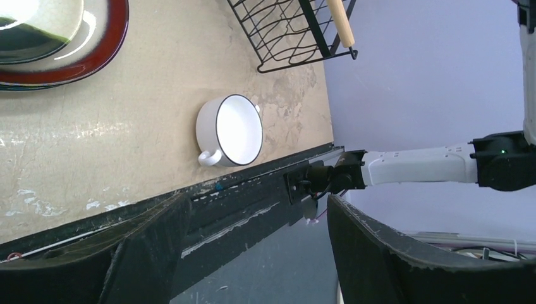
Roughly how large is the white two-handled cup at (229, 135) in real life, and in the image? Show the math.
Actual size ≈ 10.4 cm
Endpoints: (229, 95), (229, 166)
Apparent size = 166 − 95 = 71 px
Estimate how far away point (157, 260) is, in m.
0.104
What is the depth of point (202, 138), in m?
0.380
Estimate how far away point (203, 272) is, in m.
0.381
